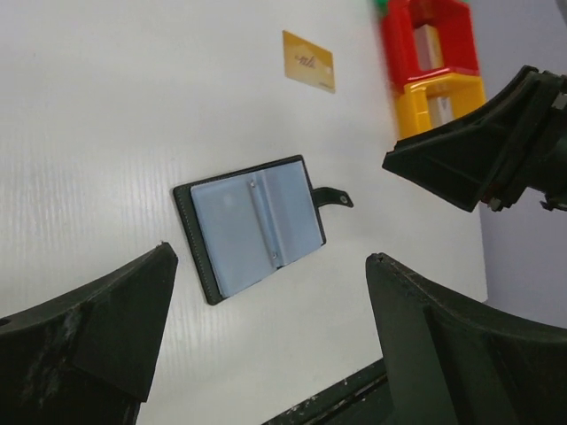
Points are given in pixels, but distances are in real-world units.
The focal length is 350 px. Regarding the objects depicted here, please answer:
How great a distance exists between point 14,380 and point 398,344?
0.313 feet

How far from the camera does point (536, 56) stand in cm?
69.4

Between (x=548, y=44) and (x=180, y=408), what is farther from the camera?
(x=548, y=44)

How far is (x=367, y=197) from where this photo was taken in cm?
46.2

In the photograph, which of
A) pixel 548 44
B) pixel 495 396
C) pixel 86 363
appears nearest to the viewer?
pixel 495 396

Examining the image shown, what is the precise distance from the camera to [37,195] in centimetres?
21.6

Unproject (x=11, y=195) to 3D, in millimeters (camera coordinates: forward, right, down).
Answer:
(207, -166, -13)

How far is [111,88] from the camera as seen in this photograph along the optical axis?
0.25 m

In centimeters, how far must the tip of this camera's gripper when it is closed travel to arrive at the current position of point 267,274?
18.1

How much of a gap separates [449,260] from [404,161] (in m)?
0.41

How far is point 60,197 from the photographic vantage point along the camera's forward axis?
224mm

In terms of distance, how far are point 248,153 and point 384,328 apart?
0.800 feet

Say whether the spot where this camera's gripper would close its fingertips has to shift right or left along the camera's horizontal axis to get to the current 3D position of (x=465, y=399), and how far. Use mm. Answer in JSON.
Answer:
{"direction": "right", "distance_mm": 42}

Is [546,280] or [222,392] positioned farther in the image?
[546,280]

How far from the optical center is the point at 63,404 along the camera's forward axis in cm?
7.3

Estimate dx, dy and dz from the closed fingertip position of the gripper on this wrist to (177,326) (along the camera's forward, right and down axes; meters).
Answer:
(0.121, -0.078, 0.067)

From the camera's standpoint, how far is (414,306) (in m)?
0.09

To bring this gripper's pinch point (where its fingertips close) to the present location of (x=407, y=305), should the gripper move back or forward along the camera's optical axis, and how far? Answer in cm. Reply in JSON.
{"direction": "back", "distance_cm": 5.0}

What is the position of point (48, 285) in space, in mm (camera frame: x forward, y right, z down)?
(216, -149, 43)

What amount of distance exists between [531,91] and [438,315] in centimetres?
21.2

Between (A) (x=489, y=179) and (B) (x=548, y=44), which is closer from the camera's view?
(A) (x=489, y=179)

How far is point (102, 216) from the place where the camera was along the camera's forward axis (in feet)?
0.79

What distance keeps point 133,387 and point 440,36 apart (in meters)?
0.70

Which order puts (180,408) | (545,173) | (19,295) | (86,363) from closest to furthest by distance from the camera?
(86,363) < (19,295) < (545,173) < (180,408)

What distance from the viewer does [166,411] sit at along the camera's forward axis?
25.9 centimetres

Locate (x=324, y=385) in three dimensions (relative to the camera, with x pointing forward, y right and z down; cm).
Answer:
(37.7, 4.3, 18.5)

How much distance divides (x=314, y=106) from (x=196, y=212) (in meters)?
0.20
